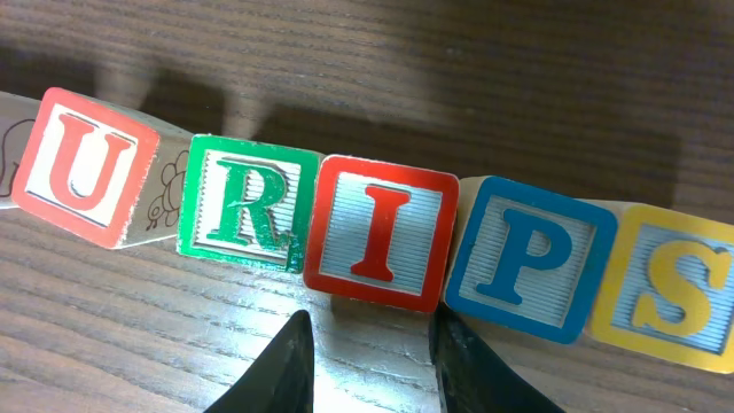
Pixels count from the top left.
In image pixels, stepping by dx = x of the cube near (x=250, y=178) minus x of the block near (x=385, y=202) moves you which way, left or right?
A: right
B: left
B

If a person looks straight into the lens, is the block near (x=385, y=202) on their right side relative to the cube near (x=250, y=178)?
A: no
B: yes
A

